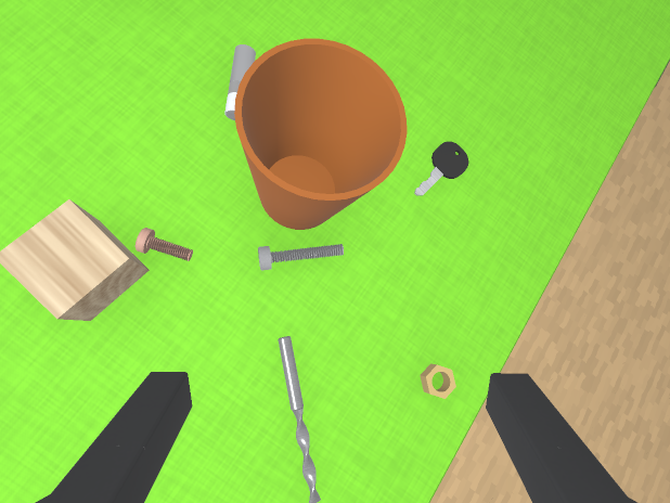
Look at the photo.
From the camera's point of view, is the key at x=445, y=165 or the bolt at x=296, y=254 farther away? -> key
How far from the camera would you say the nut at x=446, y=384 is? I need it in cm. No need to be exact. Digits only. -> 27
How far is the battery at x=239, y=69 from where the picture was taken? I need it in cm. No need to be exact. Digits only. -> 28
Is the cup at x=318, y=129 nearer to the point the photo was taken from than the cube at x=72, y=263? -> No.
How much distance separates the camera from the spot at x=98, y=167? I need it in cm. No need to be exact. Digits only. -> 26
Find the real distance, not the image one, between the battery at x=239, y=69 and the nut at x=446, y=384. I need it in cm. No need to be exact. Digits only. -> 25
